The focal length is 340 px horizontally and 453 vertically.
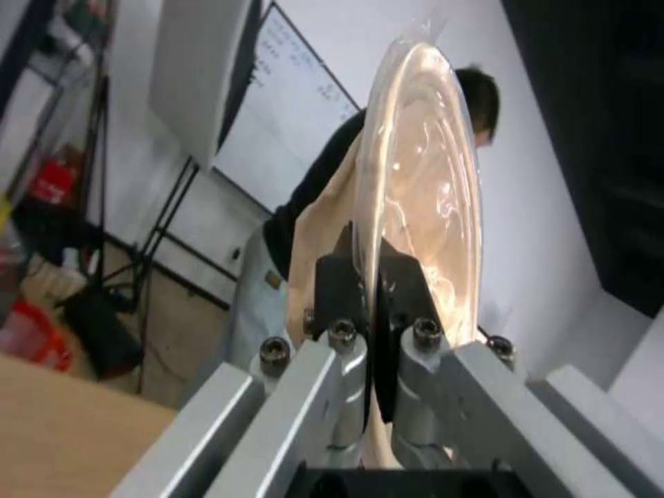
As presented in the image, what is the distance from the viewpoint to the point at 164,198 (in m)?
2.570

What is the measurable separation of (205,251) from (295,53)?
4.554ft

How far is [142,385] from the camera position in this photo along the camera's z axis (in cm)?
181.4

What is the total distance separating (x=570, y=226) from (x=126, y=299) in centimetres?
536.2

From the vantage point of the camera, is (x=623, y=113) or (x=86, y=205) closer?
(x=86, y=205)

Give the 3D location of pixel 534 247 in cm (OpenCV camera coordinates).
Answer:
(273.9, -2.0, 446.4)

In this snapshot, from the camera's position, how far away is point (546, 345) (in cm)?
511.6

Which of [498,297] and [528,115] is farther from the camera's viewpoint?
[498,297]

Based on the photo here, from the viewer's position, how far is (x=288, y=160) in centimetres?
255.4

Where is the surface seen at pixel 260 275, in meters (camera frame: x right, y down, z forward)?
(-0.225, 0.062, 1.084)

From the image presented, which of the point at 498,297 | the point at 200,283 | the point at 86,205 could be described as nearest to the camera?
the point at 86,205

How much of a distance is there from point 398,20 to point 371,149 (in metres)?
2.999

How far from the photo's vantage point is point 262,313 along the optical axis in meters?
1.069

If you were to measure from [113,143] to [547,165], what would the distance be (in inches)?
179.15

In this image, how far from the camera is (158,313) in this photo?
230.6cm

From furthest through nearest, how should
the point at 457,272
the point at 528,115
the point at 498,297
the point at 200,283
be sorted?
the point at 498,297, the point at 528,115, the point at 200,283, the point at 457,272

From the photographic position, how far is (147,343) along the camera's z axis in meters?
2.030

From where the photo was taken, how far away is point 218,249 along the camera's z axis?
2.836m

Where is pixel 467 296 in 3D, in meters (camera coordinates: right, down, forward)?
(0.086, 0.022, 0.208)

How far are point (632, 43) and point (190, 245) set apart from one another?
484.2 centimetres

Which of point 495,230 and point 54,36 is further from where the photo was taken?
point 495,230

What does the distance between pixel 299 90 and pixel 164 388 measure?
170.1cm

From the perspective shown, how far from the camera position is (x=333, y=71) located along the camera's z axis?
261.3 centimetres
